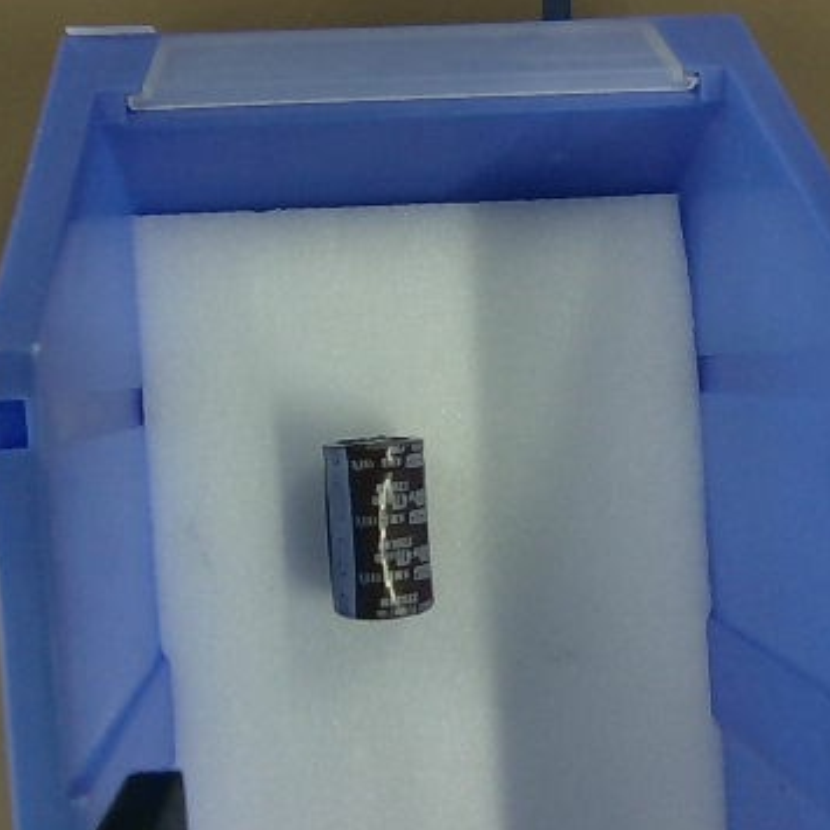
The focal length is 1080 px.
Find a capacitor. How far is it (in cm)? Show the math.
Pixel: (372, 475)
Edges: (372, 438), (383, 618)
Apparent size = √((383 - 372)² + (618 - 438)²) = 180 px
Actual size ≈ 5.3 cm
Depth = focal length × actual size / apparent size = 1080 × 5.3 / 180 = 31.8 cm
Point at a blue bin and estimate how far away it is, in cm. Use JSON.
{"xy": [665, 106], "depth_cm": 31.2}
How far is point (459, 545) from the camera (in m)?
0.355
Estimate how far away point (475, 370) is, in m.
0.356
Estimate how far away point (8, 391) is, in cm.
22.6
